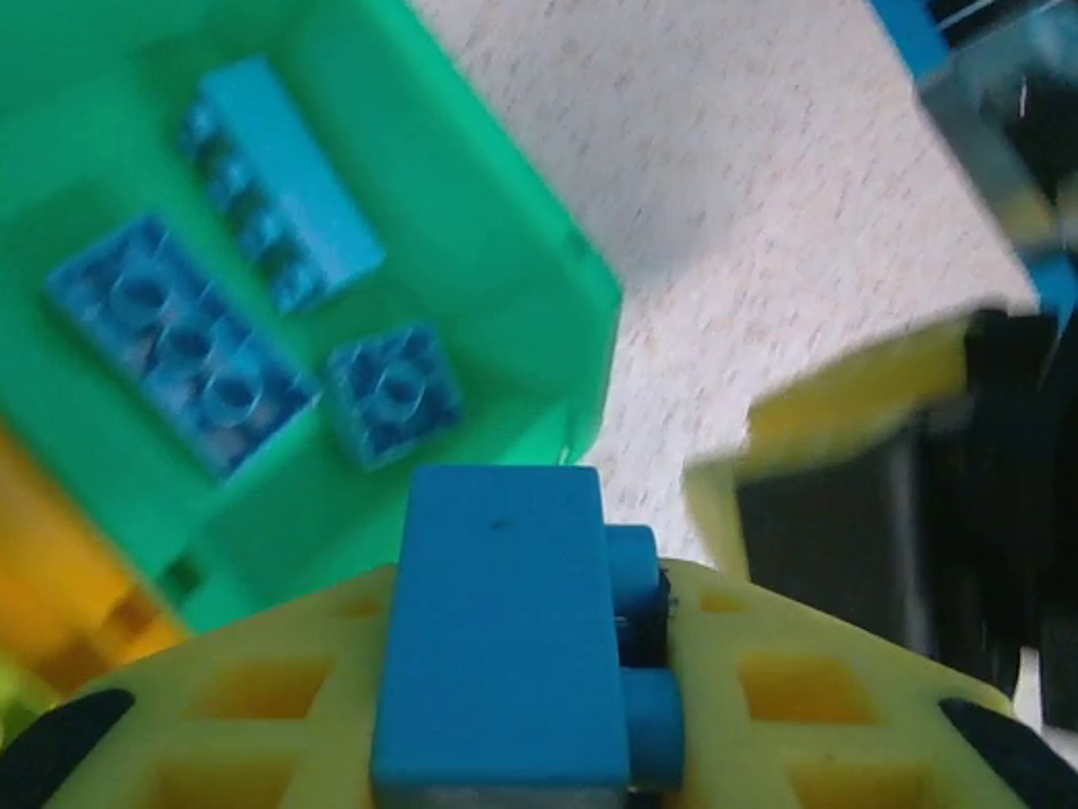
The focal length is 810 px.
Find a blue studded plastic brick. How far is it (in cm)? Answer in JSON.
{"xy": [143, 307], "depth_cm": 19.5}
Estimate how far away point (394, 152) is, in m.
0.210
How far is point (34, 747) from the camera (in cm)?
5.6
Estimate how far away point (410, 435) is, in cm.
22.3
